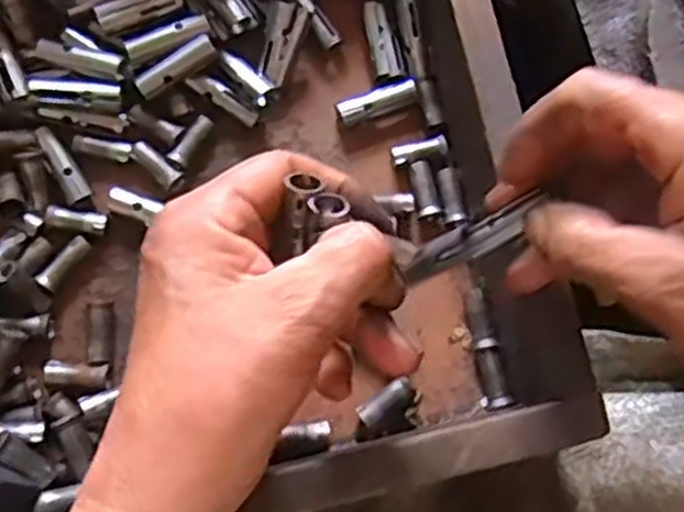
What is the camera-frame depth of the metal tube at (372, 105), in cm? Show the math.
Edges: (335, 115), (418, 90)
Physical size parallel to the image plane ~ 3.9 cm
Apparent size = sqrt((418 - 335)**2 + (115 - 90)**2) = 87 px
Focal length ~ 860 px
Depth = focal length * physical size / apparent size = 860 * 3.9 / 87 = 38.6 cm
